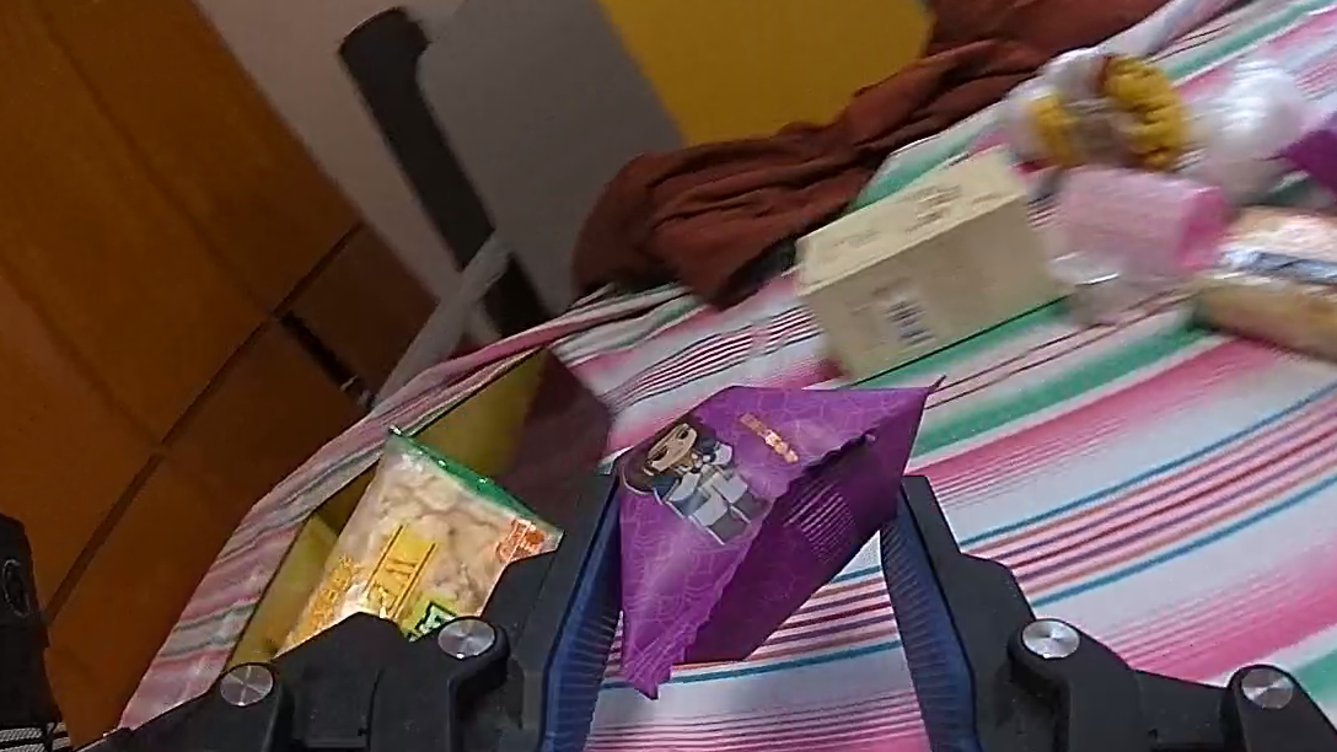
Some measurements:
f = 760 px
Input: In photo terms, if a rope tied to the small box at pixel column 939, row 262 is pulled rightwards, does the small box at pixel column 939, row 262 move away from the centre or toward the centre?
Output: Away from the centre.
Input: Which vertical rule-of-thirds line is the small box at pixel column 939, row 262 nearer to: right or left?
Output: Right.
